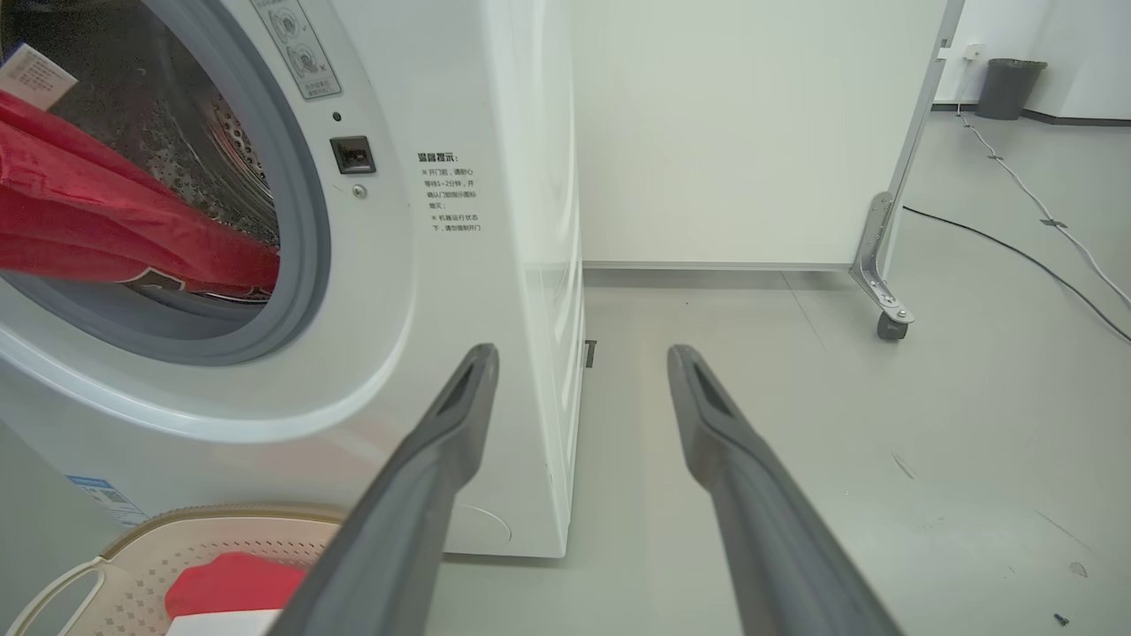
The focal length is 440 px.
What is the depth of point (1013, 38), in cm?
218.0
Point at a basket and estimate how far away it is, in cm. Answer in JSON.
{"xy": [190, 535], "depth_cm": 41.6}
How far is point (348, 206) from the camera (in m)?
0.261
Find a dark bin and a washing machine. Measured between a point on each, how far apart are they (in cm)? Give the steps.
Dark bin: pixel (1011, 73), depth ≈ 210.9 cm
Washing machine: pixel (351, 122), depth ≈ 23.1 cm
Offset across the image ≈ 270.6 cm
Depth offset = 210.9 - 23.1 = 187.8 cm
Distance = √(offset across the image² + depth offset²) = √(270.6² + 187.8²) = 329.4 cm
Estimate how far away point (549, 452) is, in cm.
36.4
